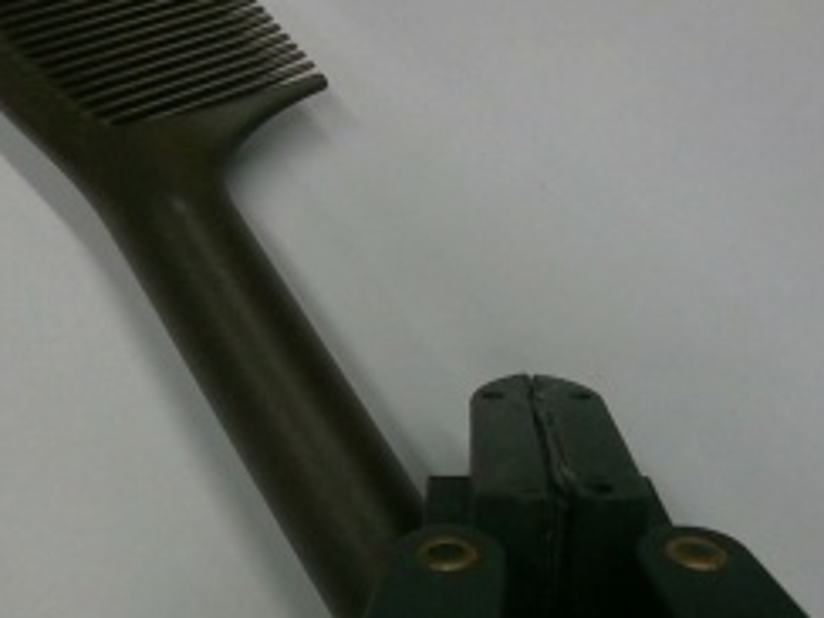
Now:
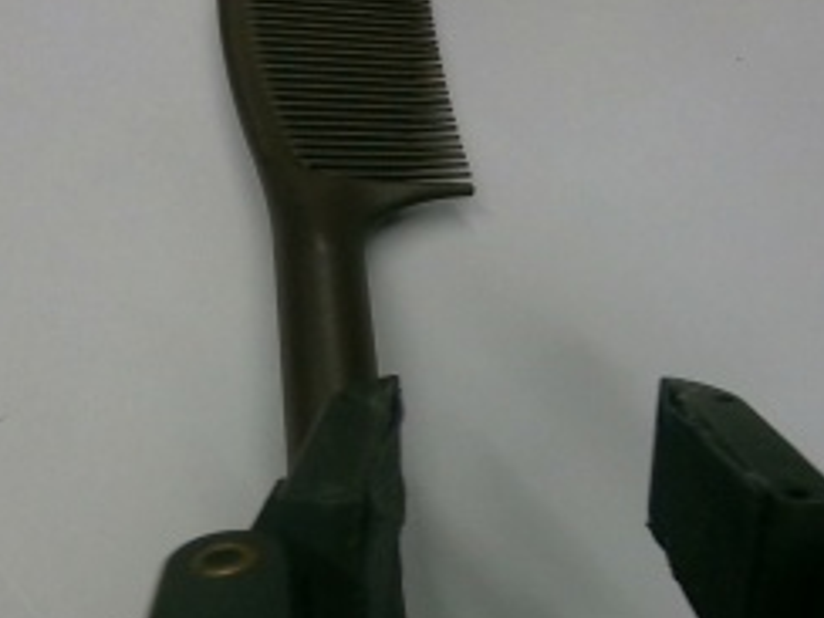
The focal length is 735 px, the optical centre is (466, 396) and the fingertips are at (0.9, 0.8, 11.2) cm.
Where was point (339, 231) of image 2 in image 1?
[190, 183]
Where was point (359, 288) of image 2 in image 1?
[246, 241]
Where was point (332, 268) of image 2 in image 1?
[203, 227]
